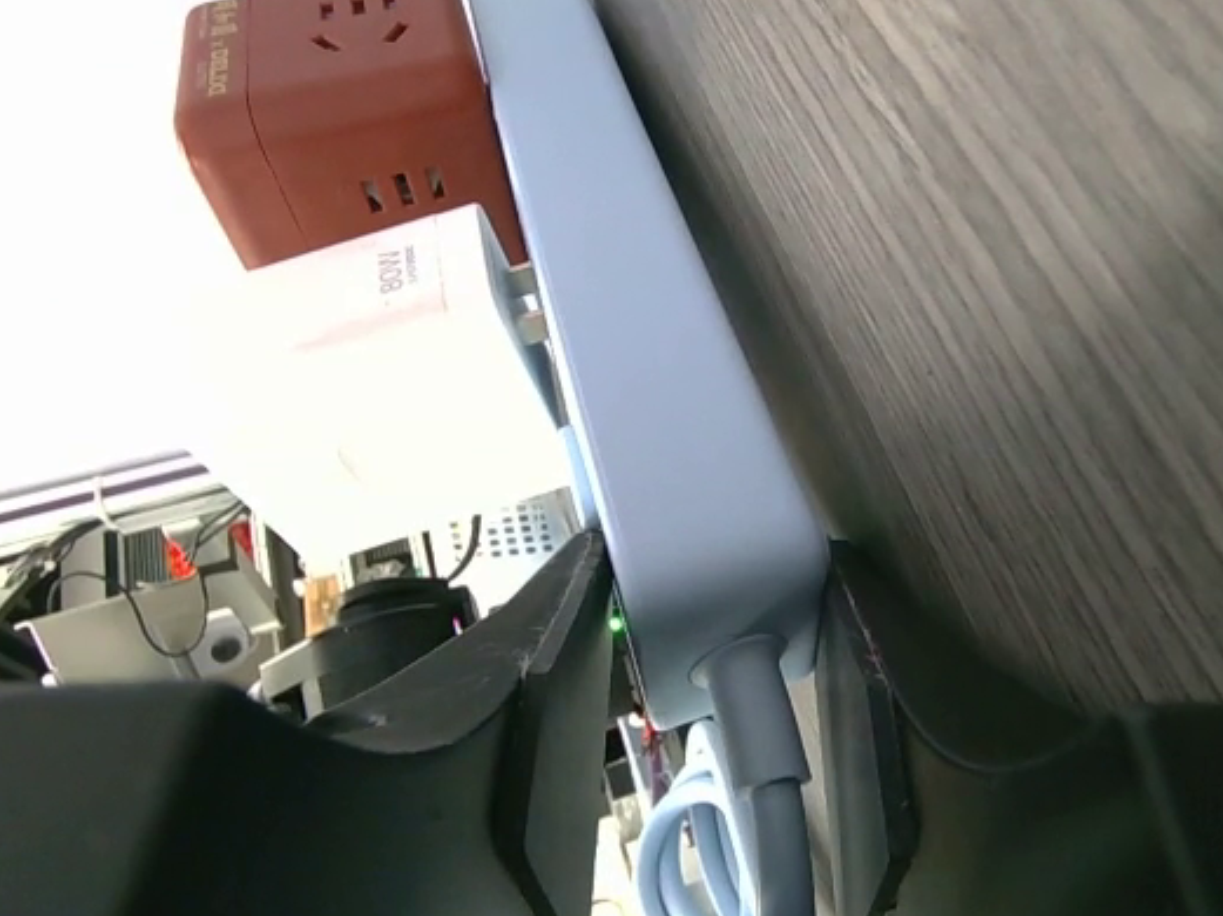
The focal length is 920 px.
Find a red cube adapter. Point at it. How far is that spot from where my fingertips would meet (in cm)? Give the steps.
Where the fingertips would meet: at (721, 549), depth ≈ 14.9 cm
Red cube adapter: at (336, 120), depth ≈ 17.3 cm
Forward = object depth - fingertip depth = 17.3 - 14.9 = 2.4 cm
Right of the fingertips ≈ -7.3 cm
Down from the fingertips ≈ -7.8 cm
Distance = √(forward² + right² + down²) = √(2.4² + (-7.3)² + (-7.8)²) = 10.9 cm
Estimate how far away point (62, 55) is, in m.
0.41
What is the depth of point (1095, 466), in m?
0.08
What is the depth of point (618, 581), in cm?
11.5
